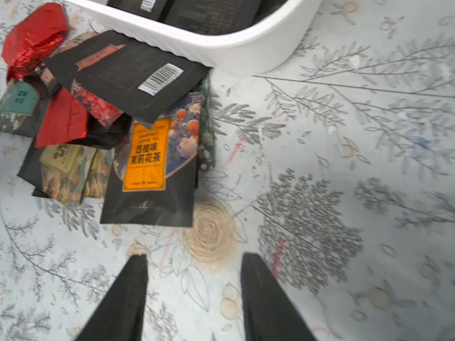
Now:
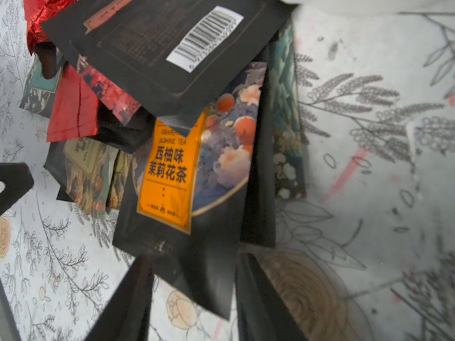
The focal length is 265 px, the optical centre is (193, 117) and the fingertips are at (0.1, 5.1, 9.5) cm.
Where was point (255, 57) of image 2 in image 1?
[190, 90]
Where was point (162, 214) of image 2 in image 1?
[144, 186]
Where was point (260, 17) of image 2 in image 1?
[192, 71]
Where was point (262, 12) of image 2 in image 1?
[193, 68]
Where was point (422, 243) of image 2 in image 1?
[264, 181]
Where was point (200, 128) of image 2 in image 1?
[167, 129]
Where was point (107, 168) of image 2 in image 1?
[84, 167]
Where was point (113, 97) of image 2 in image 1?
[99, 110]
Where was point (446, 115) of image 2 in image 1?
[272, 121]
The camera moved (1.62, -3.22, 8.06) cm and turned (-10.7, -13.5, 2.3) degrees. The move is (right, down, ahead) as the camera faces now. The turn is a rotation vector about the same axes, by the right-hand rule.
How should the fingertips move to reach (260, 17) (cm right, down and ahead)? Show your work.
In image 1: (192, 71)
Lens distortion: small
Corrected for the turn = (192, 71) rotated by (10.7, 13.5, -2.3) degrees = (254, 14)
Disparity in x = 254 - 260 = -6 px, too small to triangulate
Depth by eye ≈ 11.4 cm
Right of the camera ≈ 2.9 cm
Down from the camera ≈ -4.0 cm
From the fingertips = (right, down, depth) - fingertips = (2.9, -4.0, 11.4) - (0.1, 5.1, 9.5) = (2.8, -9.1, 1.9) cm
Would closing now pinch that exact spot? no
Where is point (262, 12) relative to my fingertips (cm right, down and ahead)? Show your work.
In image 1: (193, 68)
Lens distortion: small
Corrected for the turn = (193, 68) rotated by (10.7, 13.5, -2.3) degrees = (255, 11)
Disparity in x = 255 - 262 = -7 px, too small to triangulate
Depth by eye ≈ 11.4 cm
Right of the camera ≈ 3.0 cm
Down from the camera ≈ -4.2 cm
From the fingertips = (right, down, depth) - fingertips = (3.0, -4.2, 11.4) - (0.1, 5.1, 9.5) = (2.9, -9.3, 1.9) cm
Would closing now pinch that exact spot? no
